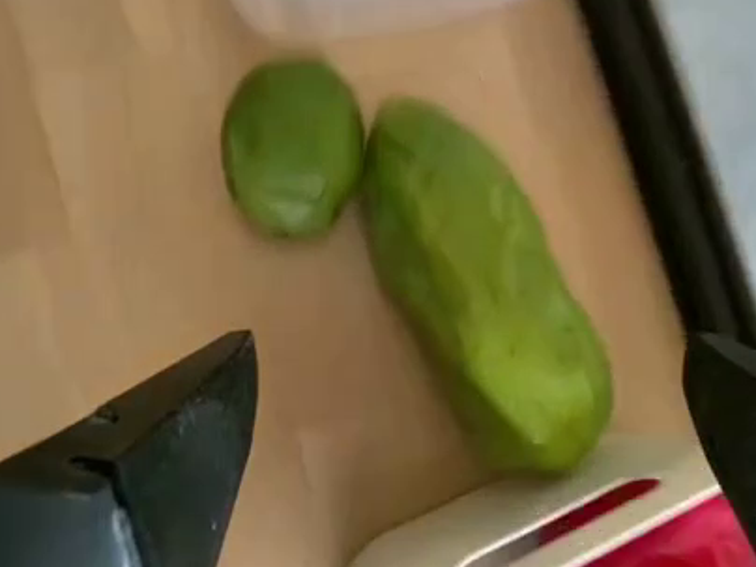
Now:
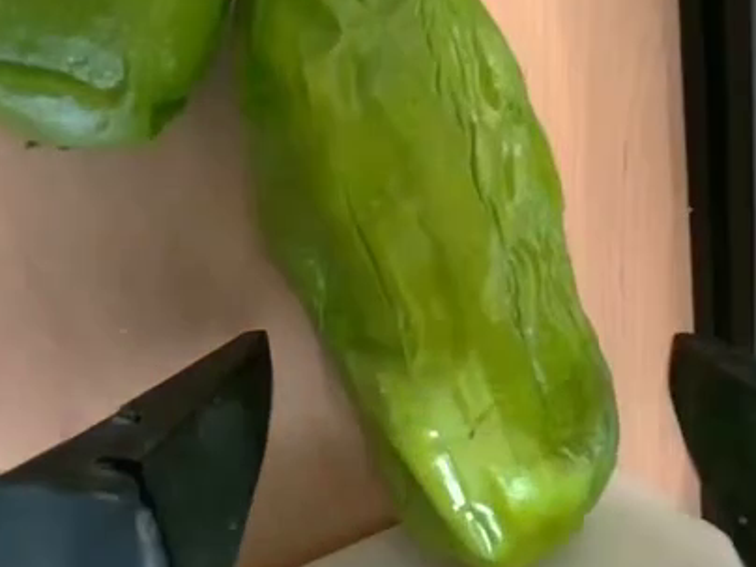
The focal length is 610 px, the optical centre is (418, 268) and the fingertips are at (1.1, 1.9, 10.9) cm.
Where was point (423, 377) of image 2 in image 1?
[479, 321]
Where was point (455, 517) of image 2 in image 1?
[510, 409]
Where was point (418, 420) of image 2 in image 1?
[480, 346]
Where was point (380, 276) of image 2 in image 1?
[448, 269]
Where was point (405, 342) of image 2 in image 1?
[466, 303]
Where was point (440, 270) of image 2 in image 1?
[478, 263]
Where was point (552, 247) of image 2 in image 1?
[539, 250]
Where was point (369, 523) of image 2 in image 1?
[465, 485]
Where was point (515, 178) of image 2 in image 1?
[512, 214]
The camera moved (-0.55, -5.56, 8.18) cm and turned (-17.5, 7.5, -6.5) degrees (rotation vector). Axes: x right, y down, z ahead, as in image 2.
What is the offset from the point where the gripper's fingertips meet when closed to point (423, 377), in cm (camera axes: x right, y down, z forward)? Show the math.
In image 1: (479, 321)
Lens distortion: small
With the camera's turn undone = (479, 321) rotated by (17.5, -7.5, 6.5) degrees = (403, 135)
Disparity in y = 135 − 377 = -242 px
Pixels from centre = 135 − 268 = -133 px
Depth = (focal length × move down − pixels from centre × move ahead) / disparity = (610 × (-5.56) − (-133) × 8.18) / (-242) = (-3391.6 − (-1087.94)) / (-242) = -2303.66 / (-242) = 9.5 cm
Right of the camera = (x − centre x) × depth / focal length = (423 − 418) × 9.5 / 610 = 0.1 cm
Down from the camera = (y − centre y) × depth / focal length = (377 − 268) × 9.5 / 610 = 1.7 cm
Offset = (right, down, depth) − fingertips = (0.1, 1.7, 9.5) − (1.1, 1.9, 10.9) = (-1.0, -0.2, -1.4) cm
Between the fingers? yes
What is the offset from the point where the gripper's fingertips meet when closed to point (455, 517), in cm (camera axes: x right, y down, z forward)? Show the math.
In image 1: (510, 409)
Lens distortion: small
With the camera's turn undone = (510, 409) rotated by (17.5, -7.5, 6.5) degrees = (422, 225)
Disparity in y = 225 − 517 = -292 px
Pixels from centre = 225 − 268 = -43 px
Depth = (focal length × move down − pixels from centre × move ahead) / disparity = (610 × (-5.56) − (-43) × 8.18) / (-292) = (-3391.6 − (-351.74)) / (-292) = -3039.86 / (-292) = 10.4 cm
Right of the camera = (x − centre x) × depth / focal length = (455 − 418) × 10.4 / 610 = 0.6 cm
Down from the camera = (y − centre y) × depth / focal length = (517 − 268) × 10.4 / 610 = 4.2 cm
Offset = (right, down, depth) − fingertips = (0.6, 4.2, 10.4) − (1.1, 1.9, 10.9) = (-0.5, 2.3, -0.5) cm
Between the fingers? no
